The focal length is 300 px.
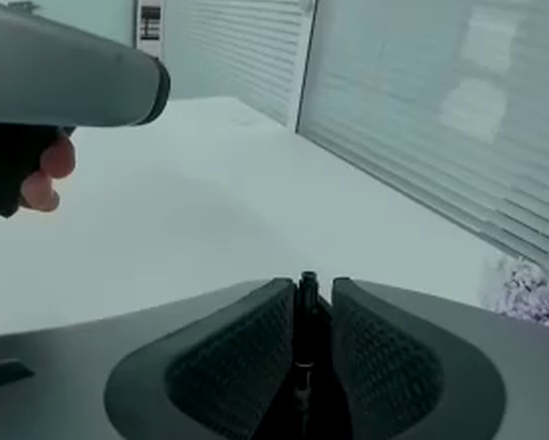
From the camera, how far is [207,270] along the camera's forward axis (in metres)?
0.347

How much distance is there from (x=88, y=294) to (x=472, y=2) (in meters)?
0.584

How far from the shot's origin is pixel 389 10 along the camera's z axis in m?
0.381

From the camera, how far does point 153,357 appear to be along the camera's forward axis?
0.066 metres

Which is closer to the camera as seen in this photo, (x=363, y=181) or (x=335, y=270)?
(x=335, y=270)

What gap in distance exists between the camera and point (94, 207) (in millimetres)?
397

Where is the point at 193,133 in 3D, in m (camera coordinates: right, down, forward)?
(-0.172, -0.171, 0.603)

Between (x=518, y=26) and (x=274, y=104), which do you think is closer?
(x=518, y=26)

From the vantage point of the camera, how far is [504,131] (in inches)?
12.63

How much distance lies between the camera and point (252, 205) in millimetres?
444

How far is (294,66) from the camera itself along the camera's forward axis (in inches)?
23.47

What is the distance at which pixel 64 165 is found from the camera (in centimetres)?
10.3

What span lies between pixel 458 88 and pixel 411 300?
0.399 meters

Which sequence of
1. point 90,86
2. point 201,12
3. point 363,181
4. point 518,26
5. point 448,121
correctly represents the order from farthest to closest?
point 201,12
point 363,181
point 448,121
point 518,26
point 90,86

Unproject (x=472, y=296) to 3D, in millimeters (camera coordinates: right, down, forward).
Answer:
(232, 105, 326)

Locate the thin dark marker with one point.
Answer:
(306, 367)

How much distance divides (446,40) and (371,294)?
0.421m

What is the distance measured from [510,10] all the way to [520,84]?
0.100 metres
